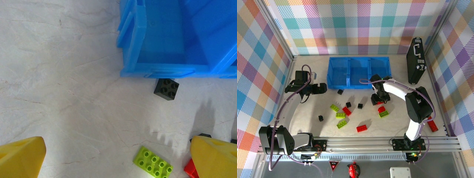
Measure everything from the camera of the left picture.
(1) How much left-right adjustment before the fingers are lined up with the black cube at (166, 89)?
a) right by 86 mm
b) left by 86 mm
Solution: a) right by 86 mm
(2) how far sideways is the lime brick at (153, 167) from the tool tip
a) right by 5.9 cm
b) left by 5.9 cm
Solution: a) right by 5.9 cm
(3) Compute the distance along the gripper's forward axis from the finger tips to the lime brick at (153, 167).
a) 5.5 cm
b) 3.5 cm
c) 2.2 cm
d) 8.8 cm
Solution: d) 8.8 cm
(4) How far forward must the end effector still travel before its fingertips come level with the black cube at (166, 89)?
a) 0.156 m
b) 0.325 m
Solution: a) 0.156 m
